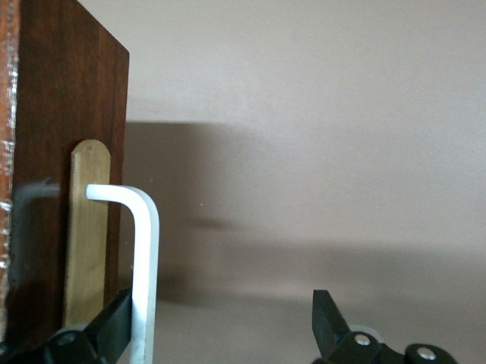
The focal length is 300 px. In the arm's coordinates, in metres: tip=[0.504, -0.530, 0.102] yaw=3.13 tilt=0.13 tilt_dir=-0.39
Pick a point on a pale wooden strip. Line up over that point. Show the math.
Pale wooden strip: at (87, 227)
Spot straight below the gripper: (249, 246)
Offset right in the image: about -0.066 m
Offset up in the image: about 0.043 m
Image right, in the arm's axes = (cos(yaw), sin(yaw)) = (cos(3.13), sin(3.13)) = (-1.000, 0.012)
Image up, in the arm's axes = (-sin(yaw), cos(yaw)) = (-0.012, -1.000)
Move = offset right * image right + offset up * image up = -0.066 * (-1.000, 0.012) + 0.043 * (-0.012, -1.000) = (0.065, -0.044) m
Target = tip + move = (0.504, -0.530) + (0.065, -0.044) = (0.569, -0.574) m
Length of the move = sqrt(0.065^2 + (-0.044)^2) = 0.078 m
Lined up to begin with (within 0.02 m)? 0.078 >= 0.02, so no
